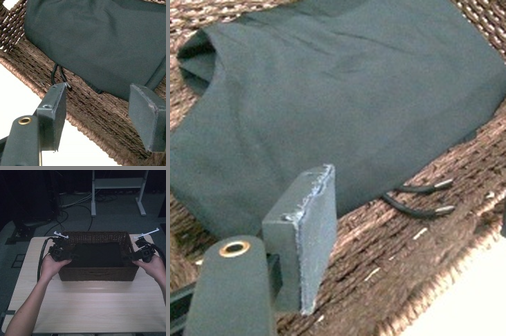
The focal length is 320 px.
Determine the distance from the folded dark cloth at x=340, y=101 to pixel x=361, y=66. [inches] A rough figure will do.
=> 2 inches
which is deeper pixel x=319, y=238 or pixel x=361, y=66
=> Pixel x=361, y=66
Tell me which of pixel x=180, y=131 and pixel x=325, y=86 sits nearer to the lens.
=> Pixel x=180, y=131
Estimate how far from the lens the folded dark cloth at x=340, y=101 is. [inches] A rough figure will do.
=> 9 inches
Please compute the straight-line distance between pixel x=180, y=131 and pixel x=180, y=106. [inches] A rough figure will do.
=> 4 inches
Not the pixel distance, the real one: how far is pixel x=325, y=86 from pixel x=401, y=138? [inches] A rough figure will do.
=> 3 inches
